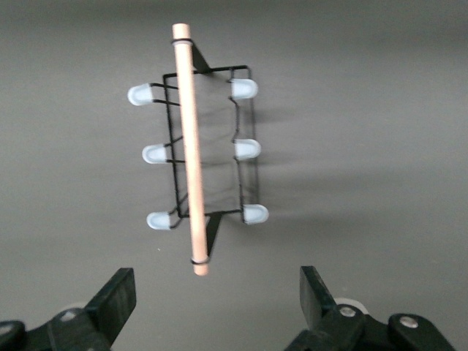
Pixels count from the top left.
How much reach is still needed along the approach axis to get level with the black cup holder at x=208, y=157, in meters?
0.296 meters

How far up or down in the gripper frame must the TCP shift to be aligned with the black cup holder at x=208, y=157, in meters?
0.070 meters up

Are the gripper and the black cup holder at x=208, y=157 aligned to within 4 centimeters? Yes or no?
No

